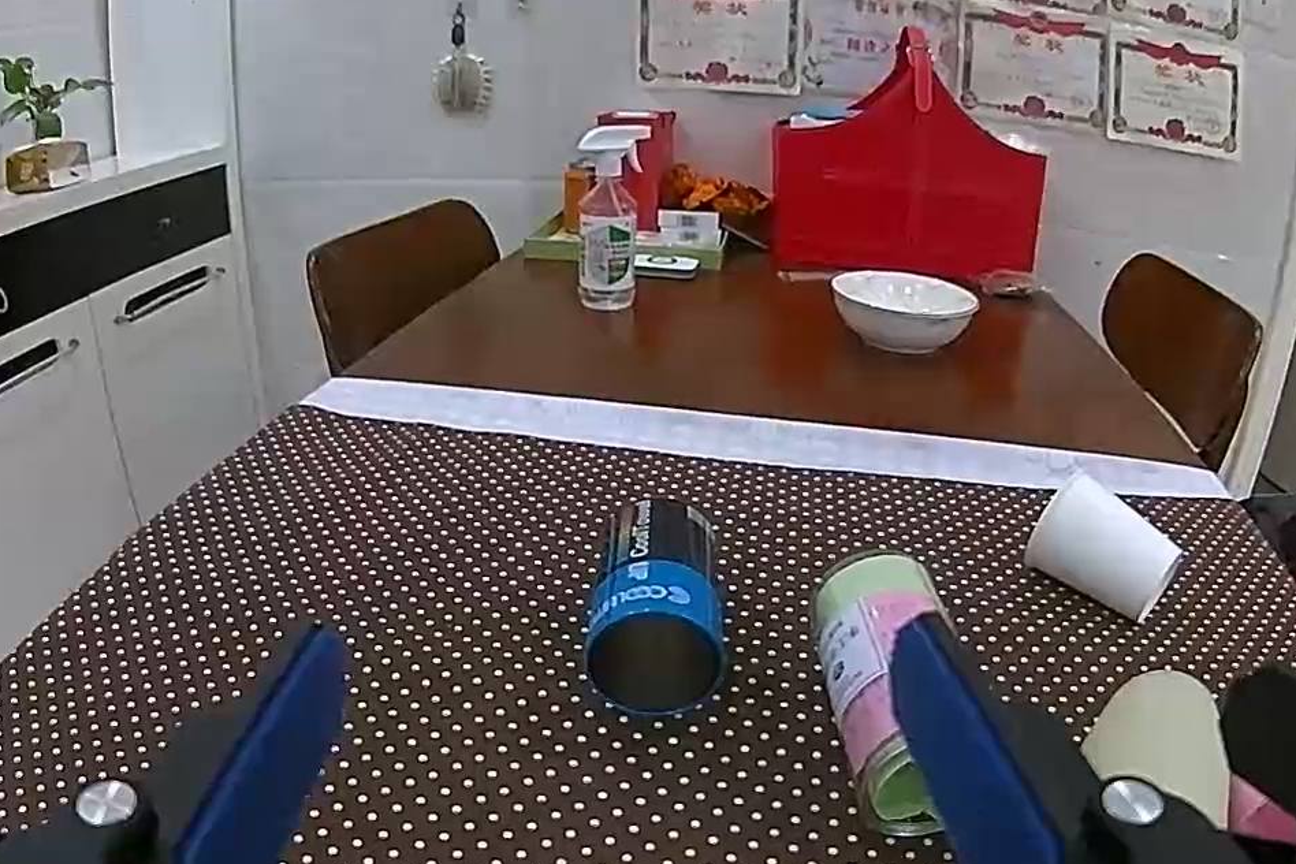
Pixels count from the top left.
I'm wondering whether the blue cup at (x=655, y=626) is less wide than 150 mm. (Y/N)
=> Y.
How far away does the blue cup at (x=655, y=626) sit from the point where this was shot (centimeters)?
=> 38 cm.
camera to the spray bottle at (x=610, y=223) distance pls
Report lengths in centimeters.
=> 97 cm.
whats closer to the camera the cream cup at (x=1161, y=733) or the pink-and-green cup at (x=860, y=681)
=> The cream cup.
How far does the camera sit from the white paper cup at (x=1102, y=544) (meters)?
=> 0.44 m.
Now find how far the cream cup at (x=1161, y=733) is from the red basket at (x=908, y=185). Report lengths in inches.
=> 40 in.
